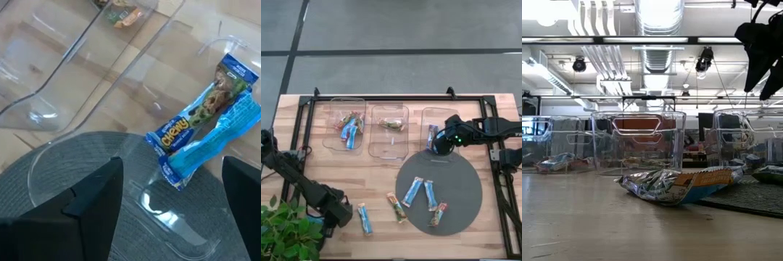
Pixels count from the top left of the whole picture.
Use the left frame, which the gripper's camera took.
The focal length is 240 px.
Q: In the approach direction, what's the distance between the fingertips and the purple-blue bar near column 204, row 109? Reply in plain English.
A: The forward distance from the fingertips along the approach axis to the purple-blue bar near column 204, row 109 is 0.138 meters.
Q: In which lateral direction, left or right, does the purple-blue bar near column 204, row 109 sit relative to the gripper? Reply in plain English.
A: To line up with the purple-blue bar near column 204, row 109, the gripper must shift right.
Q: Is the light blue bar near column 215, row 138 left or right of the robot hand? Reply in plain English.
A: The light blue bar near column 215, row 138 is positioned to the gripper's right.
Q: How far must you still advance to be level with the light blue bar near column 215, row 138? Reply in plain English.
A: The light blue bar near column 215, row 138 lies ahead of the gripper tips, along the gripper axis, by 0.112 meters.
